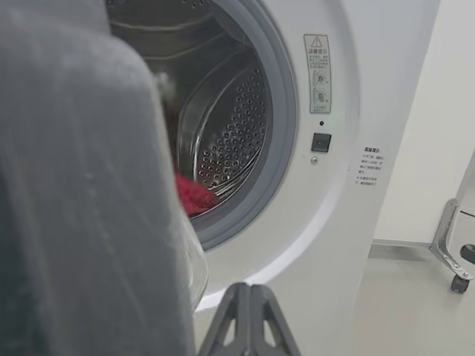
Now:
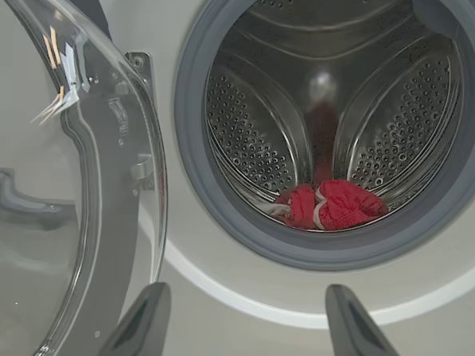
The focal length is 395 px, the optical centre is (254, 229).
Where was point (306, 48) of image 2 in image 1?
[145, 46]
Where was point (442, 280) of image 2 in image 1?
[261, 261]
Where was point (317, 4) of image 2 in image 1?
[147, 7]
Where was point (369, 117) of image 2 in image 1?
[207, 117]
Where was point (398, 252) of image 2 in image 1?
[219, 239]
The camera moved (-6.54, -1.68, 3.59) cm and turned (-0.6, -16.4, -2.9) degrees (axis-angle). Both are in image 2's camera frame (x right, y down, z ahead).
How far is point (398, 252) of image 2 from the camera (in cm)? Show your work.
In image 1: (219, 239)
Lens distortion: small
Without the rotation = (219, 239) rotated by (0.6, 16.4, 2.9) degrees = (333, 236)
Disparity in x = 333 - 398 = -65 px
Pixels from centre = 333 - 254 = 79 px
Depth = (focal length × move right - pixels from centre × move ahead) / disparity = (395 × (-6.54) - 79 × 3.59) / (-65) = (-2583.3 - 283.61) / (-65) = -2866.91 / (-65) = 44.1 cm
